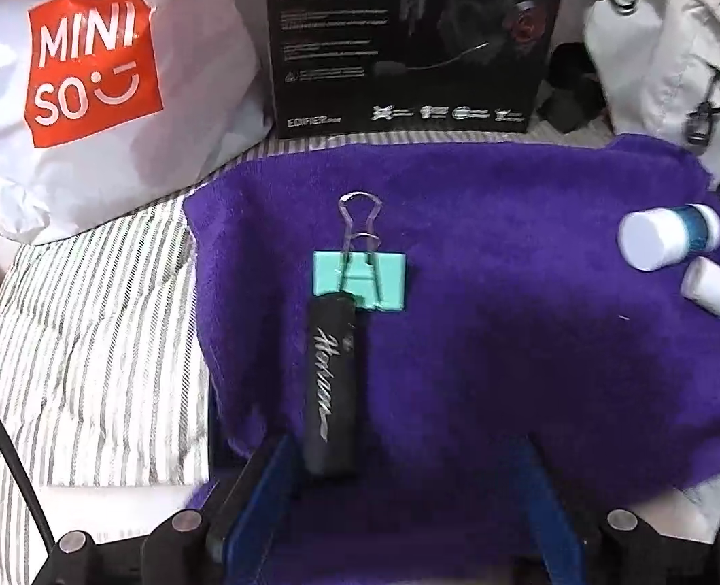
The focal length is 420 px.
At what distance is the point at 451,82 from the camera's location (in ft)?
0.934

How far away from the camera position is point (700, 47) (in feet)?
0.617

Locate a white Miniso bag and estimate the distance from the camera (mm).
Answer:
[92, 62], 157 mm

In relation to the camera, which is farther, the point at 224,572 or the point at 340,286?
the point at 340,286

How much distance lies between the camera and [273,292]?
20.1cm

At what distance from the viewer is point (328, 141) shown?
12.17 inches

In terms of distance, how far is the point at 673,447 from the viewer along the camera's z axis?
0.145m

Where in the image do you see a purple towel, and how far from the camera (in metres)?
(479, 348), 0.184 metres

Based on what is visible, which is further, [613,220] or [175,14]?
[613,220]

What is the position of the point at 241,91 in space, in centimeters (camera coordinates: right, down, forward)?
(-8.6, -14.2, 26.3)

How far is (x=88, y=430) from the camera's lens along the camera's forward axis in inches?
6.60

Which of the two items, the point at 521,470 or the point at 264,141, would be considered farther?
the point at 264,141

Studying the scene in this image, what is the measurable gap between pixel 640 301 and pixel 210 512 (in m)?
0.233

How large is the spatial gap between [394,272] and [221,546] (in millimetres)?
147

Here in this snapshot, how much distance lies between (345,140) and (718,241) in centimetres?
28.6

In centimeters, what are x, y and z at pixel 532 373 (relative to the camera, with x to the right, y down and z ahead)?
(7.7, 3.6, 17.4)

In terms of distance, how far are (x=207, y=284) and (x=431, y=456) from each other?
0.386ft

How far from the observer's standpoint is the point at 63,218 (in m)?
0.239

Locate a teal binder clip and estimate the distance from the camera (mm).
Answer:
(360, 280), 195 mm

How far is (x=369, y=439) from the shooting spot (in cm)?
15.9
